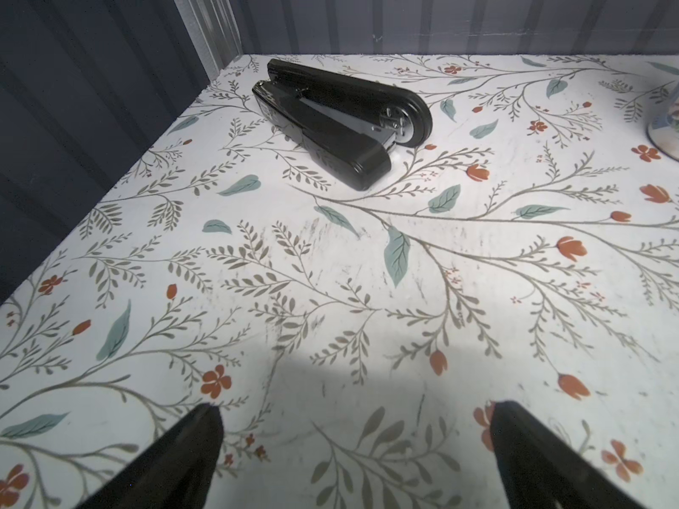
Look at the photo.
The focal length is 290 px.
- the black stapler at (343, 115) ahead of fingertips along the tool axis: 18.2 cm.
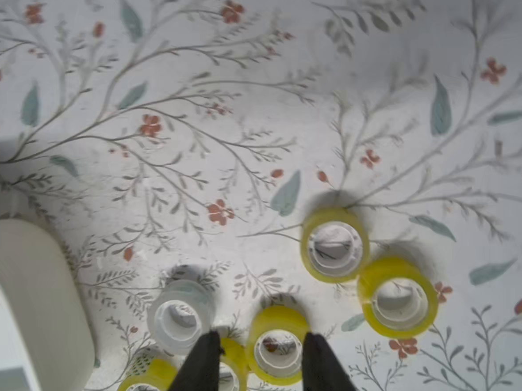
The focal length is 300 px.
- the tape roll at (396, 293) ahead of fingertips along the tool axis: 9.7 cm.
